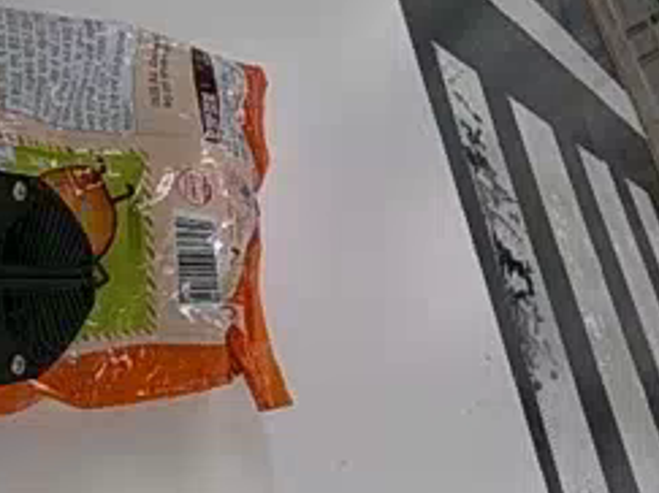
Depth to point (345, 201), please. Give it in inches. Somewhere near 16.2 in.
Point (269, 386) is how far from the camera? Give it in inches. Its depth is about 11.2 in.
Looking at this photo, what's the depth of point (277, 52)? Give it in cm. Close to 42.5 cm.
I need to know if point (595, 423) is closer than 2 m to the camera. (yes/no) No
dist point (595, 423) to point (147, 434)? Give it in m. About 2.670 m, straight-line.
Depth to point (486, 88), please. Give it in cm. Depth: 315.8 cm.
